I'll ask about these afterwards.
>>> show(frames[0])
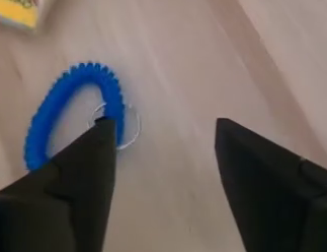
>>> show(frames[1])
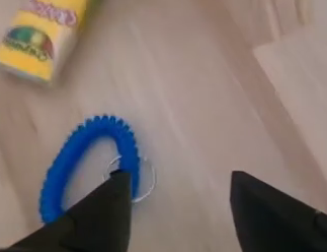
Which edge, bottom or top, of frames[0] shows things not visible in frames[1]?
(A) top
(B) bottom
B
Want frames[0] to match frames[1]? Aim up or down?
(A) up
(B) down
A
